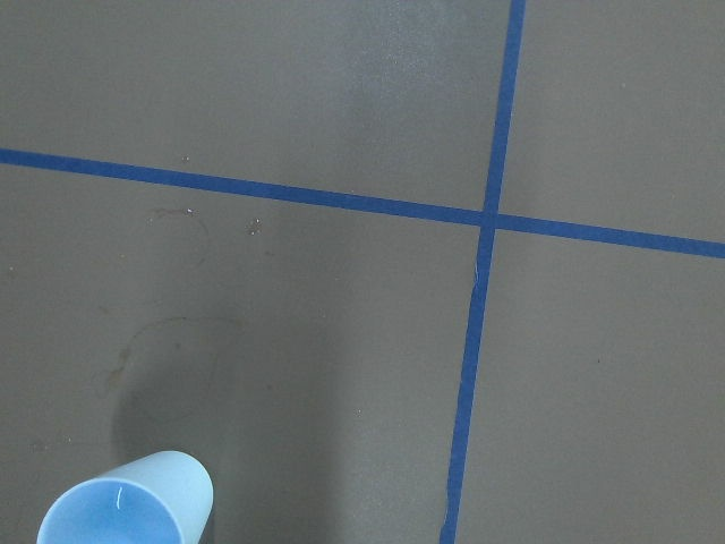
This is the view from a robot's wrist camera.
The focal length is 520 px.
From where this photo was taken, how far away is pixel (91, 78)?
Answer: That's 35.4 centimetres.
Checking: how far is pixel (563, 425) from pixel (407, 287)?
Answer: Somewhere around 13.6 centimetres.
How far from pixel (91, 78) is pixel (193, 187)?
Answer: It's about 10.3 centimetres.
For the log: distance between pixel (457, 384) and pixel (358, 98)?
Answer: approx 20.1 centimetres
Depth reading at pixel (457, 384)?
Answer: Somewhere near 34.3 centimetres.
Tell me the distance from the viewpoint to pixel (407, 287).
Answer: The depth is 34.5 centimetres.
